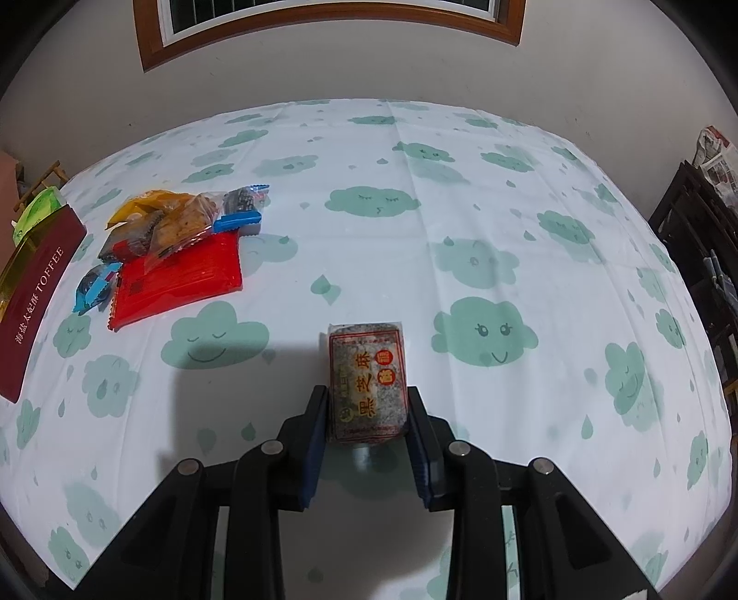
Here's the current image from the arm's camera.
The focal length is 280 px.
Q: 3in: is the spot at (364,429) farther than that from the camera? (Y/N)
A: Y.
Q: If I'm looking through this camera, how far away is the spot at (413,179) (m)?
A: 0.230m.
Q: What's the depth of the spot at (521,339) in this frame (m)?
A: 0.146m.
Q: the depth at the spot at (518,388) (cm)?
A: 13.0cm.
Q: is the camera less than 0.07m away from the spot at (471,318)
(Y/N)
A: N.
